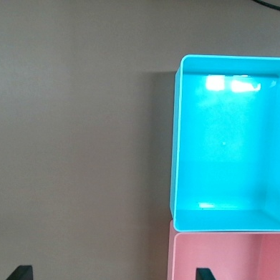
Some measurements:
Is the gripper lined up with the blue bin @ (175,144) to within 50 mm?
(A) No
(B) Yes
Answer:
(A) No
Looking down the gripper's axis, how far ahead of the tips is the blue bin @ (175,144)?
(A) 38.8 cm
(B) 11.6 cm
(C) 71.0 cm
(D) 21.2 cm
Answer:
(A) 38.8 cm
